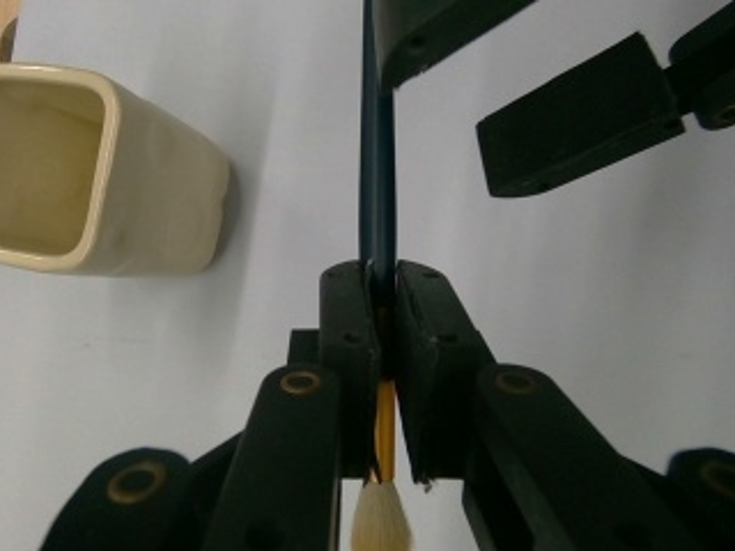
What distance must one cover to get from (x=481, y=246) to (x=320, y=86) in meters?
0.126

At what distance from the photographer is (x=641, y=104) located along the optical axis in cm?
10.5

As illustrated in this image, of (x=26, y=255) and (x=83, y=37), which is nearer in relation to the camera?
(x=26, y=255)

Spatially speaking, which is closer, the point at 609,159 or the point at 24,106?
the point at 609,159

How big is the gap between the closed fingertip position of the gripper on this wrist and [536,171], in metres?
0.049

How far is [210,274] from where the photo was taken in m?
0.289

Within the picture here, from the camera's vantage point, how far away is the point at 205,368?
0.948 feet

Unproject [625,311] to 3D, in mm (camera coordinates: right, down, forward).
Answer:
(125, 17, 252)

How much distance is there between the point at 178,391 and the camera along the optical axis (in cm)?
29.2

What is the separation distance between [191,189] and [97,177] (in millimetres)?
61

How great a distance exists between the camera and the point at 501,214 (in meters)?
0.262

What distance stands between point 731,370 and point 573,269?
83 mm

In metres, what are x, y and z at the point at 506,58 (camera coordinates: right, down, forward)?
(0.071, -0.112, 0.262)

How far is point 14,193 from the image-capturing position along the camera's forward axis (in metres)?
0.222

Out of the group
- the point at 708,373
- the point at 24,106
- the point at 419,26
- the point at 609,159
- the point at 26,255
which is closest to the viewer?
the point at 419,26

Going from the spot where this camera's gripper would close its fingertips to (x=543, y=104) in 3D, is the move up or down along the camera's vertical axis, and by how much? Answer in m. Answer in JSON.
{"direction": "up", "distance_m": 0.047}

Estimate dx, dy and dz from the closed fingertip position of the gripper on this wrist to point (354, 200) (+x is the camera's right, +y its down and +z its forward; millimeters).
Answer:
(-8, -48, 161)

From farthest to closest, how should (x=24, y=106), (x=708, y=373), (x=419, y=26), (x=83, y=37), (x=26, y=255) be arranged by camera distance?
(x=83, y=37) → (x=708, y=373) → (x=24, y=106) → (x=26, y=255) → (x=419, y=26)

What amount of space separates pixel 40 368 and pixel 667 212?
14.69 inches

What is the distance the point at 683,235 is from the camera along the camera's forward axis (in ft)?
0.812

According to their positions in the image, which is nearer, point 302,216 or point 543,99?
point 543,99

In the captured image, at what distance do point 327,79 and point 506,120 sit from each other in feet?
0.592

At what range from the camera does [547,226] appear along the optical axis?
25.8 cm

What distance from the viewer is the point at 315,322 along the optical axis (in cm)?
27.7

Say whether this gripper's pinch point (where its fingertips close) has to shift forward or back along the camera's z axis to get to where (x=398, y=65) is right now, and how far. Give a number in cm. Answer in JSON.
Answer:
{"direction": "back", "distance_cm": 4.1}

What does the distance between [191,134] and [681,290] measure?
0.247m

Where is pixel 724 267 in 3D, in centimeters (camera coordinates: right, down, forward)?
(16.6, -0.4, 24.5)
